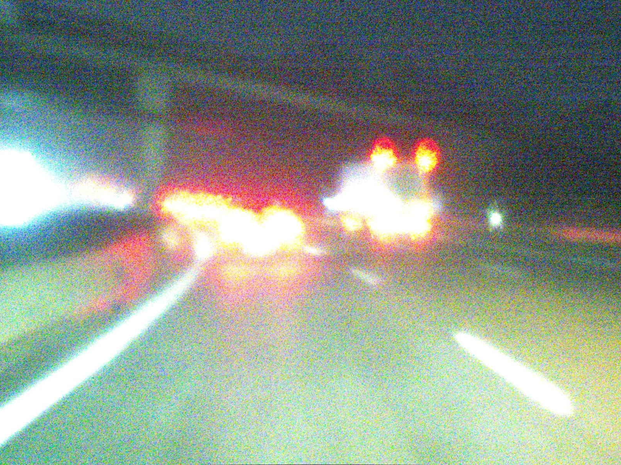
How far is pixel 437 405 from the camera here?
34.6 feet

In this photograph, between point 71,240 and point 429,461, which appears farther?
point 71,240

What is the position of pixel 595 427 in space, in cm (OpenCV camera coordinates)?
(206, 141, 963)

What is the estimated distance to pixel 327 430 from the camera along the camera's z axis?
31.1 feet

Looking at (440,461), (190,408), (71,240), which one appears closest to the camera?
(440,461)

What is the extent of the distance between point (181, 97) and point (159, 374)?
4474 centimetres

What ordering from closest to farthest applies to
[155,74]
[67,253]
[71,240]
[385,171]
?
[67,253] → [71,240] → [155,74] → [385,171]

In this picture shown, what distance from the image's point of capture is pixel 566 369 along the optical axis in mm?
12962

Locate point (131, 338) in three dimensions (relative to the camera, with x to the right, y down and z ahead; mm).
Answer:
(-2136, 1268, 15910)

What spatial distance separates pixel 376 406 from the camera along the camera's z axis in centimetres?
1039

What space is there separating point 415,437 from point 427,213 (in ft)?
192

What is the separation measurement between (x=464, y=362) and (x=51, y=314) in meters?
5.76

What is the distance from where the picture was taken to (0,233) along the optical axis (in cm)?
1871

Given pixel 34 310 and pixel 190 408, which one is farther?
pixel 34 310

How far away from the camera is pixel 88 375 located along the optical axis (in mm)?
12581

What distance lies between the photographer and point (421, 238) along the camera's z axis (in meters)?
67.1

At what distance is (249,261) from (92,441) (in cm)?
2672

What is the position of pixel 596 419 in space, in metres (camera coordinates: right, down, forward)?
(2.10, 1.37, 9.79)

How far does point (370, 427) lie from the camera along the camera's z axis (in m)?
9.49

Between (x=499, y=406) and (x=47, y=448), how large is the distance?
12.2 feet

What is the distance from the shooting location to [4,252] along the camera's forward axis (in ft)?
57.2

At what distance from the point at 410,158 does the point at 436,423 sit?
189 feet
